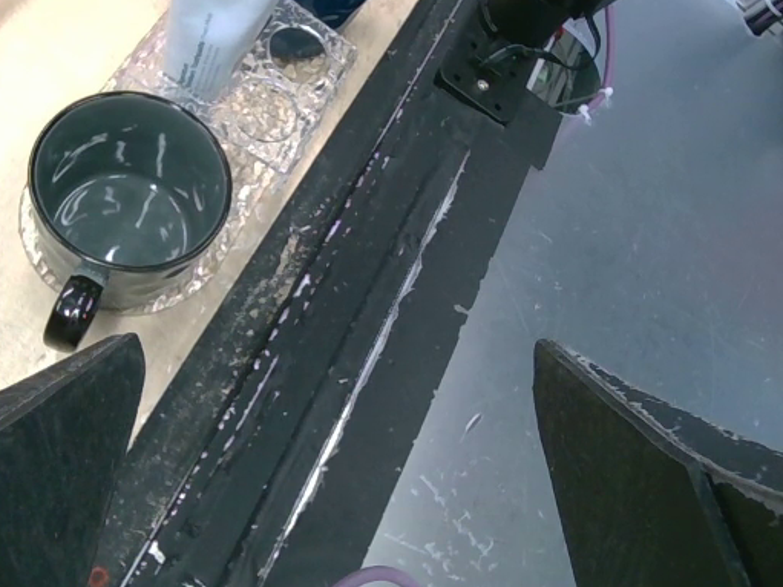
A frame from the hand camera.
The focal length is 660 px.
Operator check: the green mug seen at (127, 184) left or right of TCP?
left
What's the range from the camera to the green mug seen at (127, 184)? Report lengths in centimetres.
37.3
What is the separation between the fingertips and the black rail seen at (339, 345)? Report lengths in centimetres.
26.6
